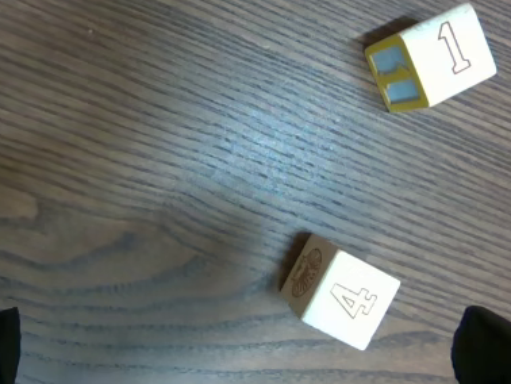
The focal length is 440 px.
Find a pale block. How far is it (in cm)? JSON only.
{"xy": [339, 291], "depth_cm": 16.2}
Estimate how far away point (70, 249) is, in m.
0.18
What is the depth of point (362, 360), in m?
0.20
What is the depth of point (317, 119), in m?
0.19
